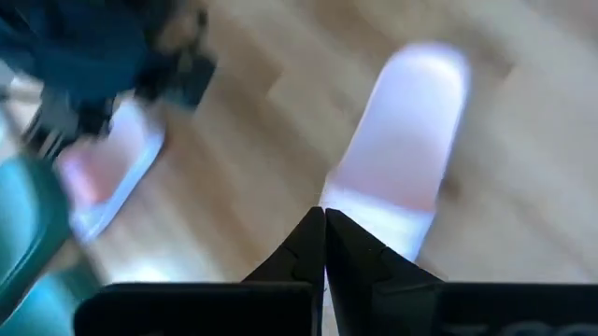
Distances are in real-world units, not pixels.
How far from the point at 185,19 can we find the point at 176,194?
22.9cm

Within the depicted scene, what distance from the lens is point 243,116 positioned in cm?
36.1

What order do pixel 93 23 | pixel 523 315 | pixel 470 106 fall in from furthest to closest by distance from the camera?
pixel 470 106, pixel 93 23, pixel 523 315

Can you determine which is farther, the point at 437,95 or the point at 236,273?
the point at 236,273

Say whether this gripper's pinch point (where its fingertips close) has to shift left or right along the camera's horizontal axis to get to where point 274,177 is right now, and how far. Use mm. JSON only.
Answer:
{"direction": "left", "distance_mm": 41}

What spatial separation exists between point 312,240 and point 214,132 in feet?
1.071

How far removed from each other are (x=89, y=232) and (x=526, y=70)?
1.906 feet

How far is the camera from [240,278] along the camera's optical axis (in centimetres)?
37.1

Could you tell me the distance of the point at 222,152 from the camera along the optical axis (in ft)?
1.225

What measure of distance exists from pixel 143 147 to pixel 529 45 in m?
0.421

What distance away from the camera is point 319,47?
323 mm

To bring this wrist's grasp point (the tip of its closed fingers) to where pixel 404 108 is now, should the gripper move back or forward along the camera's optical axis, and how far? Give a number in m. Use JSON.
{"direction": "forward", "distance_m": 0.161}

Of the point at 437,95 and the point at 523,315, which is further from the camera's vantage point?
the point at 437,95

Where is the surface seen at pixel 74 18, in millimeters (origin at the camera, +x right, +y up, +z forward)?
(-169, 114, 223)

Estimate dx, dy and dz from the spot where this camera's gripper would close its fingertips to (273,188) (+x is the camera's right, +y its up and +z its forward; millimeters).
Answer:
(-42, -1, 240)

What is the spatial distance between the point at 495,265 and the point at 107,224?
501mm

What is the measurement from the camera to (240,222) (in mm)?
367

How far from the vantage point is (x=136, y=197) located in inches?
16.92

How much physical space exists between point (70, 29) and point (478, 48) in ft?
1.094

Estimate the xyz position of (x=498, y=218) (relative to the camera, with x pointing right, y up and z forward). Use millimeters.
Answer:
(177, -43, 269)

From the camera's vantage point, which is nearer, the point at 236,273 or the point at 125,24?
the point at 125,24

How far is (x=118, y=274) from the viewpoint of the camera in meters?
0.449

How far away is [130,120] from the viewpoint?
1.286 feet

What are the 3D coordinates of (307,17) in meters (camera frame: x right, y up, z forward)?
(0.007, 0.167, 0.326)

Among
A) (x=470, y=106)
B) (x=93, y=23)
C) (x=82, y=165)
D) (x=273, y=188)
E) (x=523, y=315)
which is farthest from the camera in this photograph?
(x=82, y=165)

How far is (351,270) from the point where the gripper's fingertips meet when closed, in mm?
39

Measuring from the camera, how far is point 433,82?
261 millimetres
